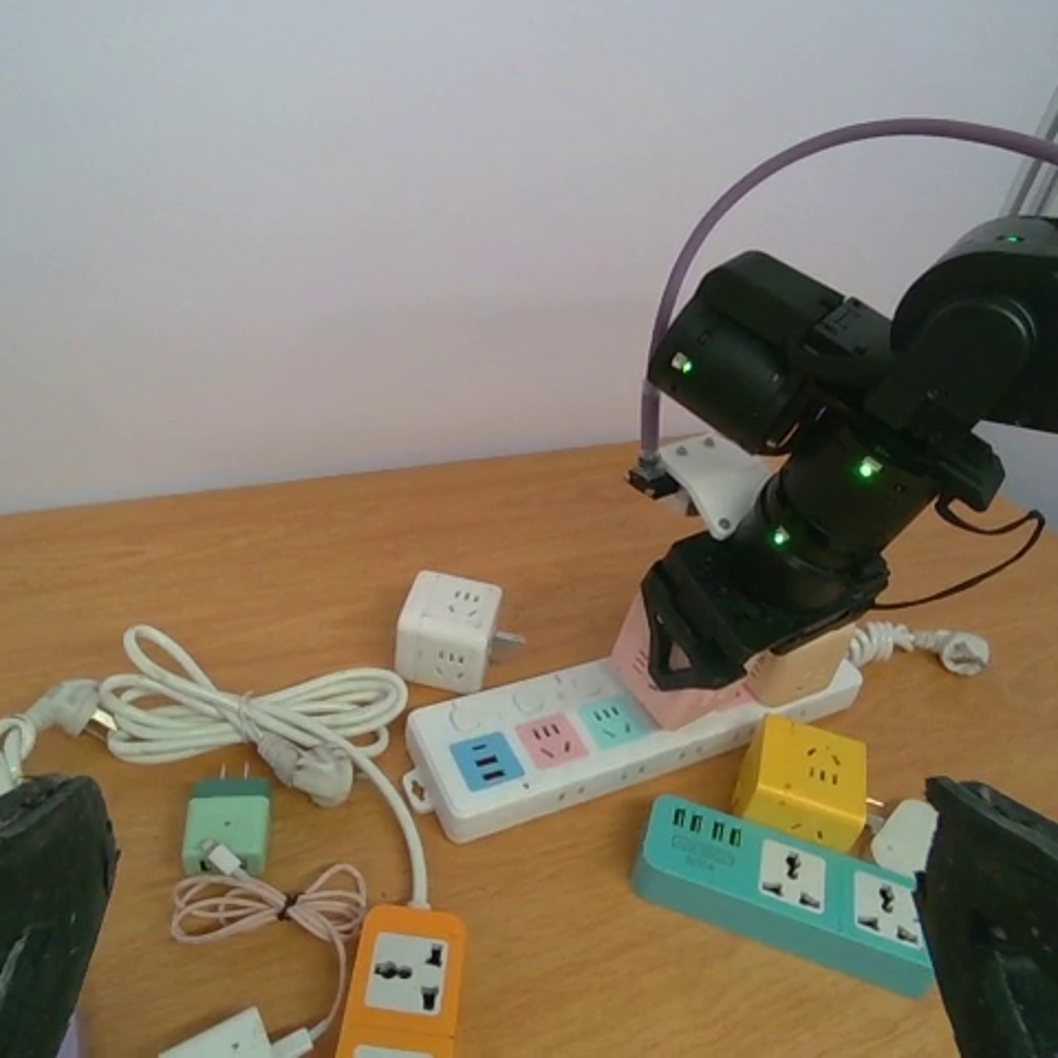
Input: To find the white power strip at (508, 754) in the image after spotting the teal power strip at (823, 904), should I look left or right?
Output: left
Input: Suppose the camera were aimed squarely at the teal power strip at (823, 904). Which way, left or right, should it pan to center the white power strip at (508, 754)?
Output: left
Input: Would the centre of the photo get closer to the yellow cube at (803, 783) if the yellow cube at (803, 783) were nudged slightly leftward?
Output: yes
